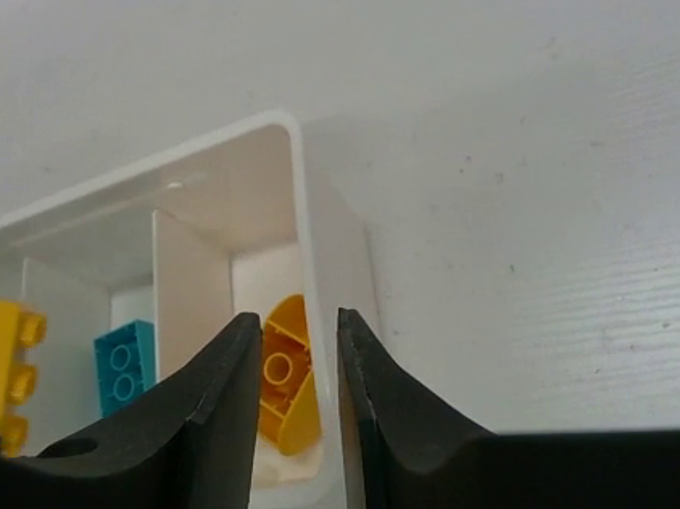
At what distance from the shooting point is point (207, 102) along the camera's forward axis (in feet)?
1.290

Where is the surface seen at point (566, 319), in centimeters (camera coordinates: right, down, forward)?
(9.5, 2.7, 26.9)

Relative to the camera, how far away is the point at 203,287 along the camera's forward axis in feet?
1.016

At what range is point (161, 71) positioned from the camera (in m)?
0.419

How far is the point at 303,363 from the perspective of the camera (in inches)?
10.41

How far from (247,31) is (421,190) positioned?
16.9 cm

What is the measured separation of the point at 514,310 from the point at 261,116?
0.445 feet

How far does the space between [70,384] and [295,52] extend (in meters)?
0.224

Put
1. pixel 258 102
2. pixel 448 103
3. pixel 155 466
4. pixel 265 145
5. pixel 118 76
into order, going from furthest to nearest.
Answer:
pixel 118 76, pixel 258 102, pixel 448 103, pixel 265 145, pixel 155 466

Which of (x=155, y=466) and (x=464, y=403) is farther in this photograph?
(x=464, y=403)

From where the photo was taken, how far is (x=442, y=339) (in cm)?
28.8

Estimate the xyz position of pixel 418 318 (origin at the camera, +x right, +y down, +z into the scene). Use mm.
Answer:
(36, 29, 296)

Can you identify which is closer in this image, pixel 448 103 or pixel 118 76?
pixel 448 103

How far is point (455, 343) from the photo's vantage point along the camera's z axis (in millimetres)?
286

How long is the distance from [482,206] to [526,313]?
0.177ft

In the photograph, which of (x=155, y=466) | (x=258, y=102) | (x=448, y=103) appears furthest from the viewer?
(x=258, y=102)

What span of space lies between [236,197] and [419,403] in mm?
212

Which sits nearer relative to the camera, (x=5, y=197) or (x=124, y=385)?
(x=124, y=385)

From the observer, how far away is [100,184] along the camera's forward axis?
0.276m

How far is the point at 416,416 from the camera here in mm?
86

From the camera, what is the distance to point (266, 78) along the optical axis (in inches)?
14.89

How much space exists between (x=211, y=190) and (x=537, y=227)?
0.479ft

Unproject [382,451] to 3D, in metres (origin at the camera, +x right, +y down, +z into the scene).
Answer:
(0.005, 0.022, 0.072)
